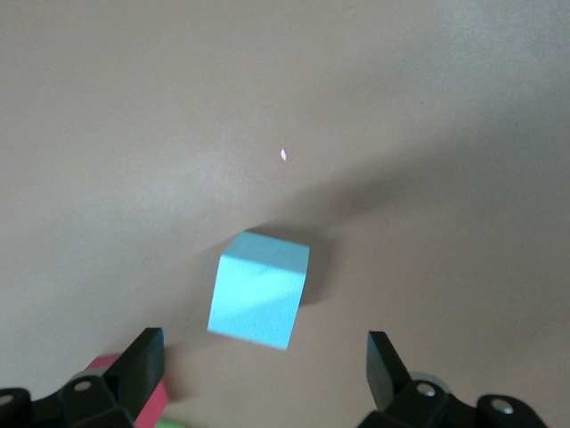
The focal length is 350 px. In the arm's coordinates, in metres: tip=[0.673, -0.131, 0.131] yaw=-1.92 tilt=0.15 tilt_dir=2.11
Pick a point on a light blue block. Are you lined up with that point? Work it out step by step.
Light blue block: at (262, 269)
Where the gripper would land: (282, 287)
Gap right in the image ~ -0.014 m
Gap up in the image ~ 0.013 m
Image right, in the arm's axes = (cos(yaw), sin(yaw)) = (cos(-1.92), sin(-1.92)) = (-0.342, -0.940)
Image up, in the arm's axes = (-sin(yaw), cos(yaw)) = (0.940, -0.342)
Move = gap right * image right + gap up * image up = -0.014 * (-0.342, -0.940) + 0.013 * (0.940, -0.342) = (0.017, 0.009) m
Target = tip + move = (0.673, -0.131) + (0.017, 0.009) = (0.690, -0.122) m
Distance to move = sqrt(0.017**2 + 0.009**2) = 0.019 m
Lined up (within 0.02 m)? 0.019 < 0.02, so yes
